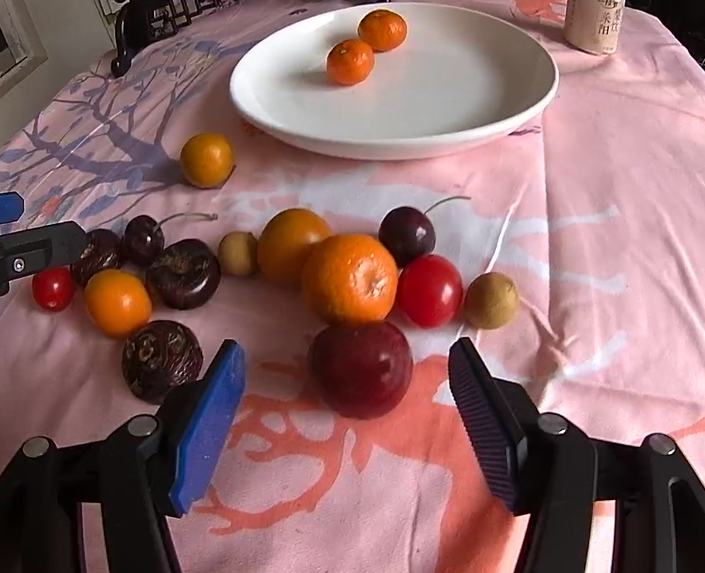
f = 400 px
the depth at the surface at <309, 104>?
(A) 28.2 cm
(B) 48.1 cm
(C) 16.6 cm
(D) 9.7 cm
(A)
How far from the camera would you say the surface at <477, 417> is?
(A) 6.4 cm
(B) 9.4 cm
(B)
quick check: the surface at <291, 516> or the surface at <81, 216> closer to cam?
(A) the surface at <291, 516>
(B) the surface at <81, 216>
(A)
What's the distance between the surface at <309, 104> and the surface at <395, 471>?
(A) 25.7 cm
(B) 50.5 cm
(A)
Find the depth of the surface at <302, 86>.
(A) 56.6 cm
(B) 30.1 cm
(B)
